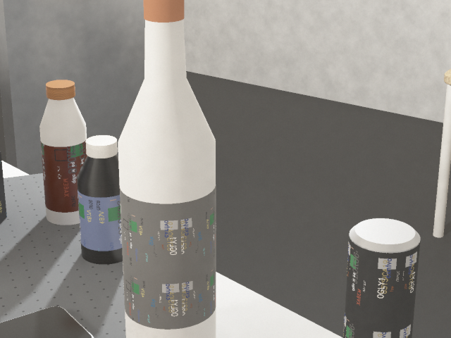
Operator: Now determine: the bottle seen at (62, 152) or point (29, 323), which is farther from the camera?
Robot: The bottle seen at (62, 152), by depth.
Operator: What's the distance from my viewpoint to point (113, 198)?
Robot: Looks like 36.8 in.
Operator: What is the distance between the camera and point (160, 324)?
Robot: 30.3 in.
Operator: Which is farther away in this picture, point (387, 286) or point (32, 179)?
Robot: point (32, 179)
